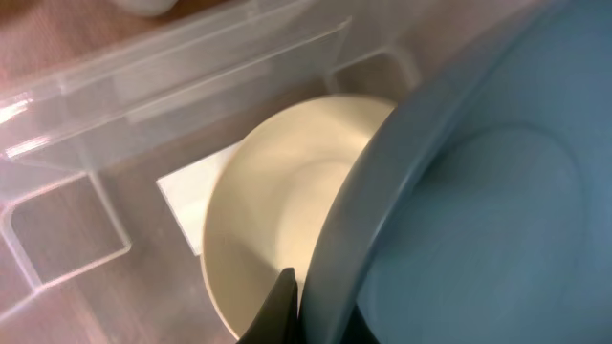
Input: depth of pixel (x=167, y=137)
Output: 252 millimeters.
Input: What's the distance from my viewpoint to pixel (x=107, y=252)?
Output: 246 millimeters.
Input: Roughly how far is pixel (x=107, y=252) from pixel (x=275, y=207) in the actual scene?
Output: 140 millimeters.
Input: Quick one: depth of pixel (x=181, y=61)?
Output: 252 millimeters.
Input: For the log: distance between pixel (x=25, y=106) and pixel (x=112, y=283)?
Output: 152 millimeters.
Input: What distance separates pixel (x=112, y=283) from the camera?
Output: 247 millimeters.
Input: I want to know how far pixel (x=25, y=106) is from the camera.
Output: 235 millimeters.
